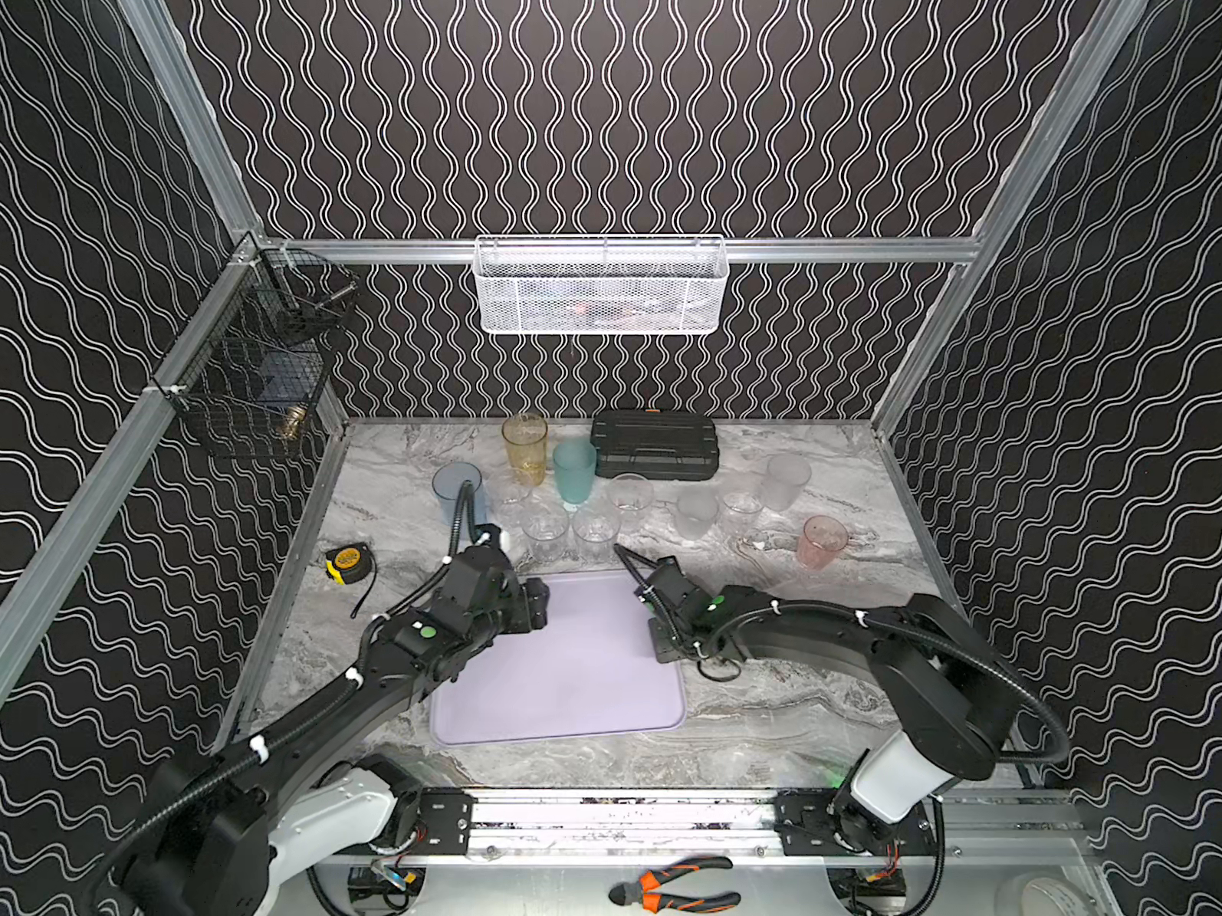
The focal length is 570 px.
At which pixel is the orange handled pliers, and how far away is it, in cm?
(645, 891), 70.1 cm
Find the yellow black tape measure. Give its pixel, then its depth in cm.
(346, 563), 97.8 cm
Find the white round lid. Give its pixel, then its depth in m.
(1034, 894), 0.714 m
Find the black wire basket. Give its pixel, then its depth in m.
(250, 371), 0.952 m
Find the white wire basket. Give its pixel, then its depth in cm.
(582, 285), 61.5 cm
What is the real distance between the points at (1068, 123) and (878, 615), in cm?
78.0
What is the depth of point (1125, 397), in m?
0.69
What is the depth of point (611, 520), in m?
1.02
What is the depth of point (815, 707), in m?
0.86
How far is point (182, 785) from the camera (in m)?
0.41
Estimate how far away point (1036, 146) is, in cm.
81.4
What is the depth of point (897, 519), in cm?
107.6
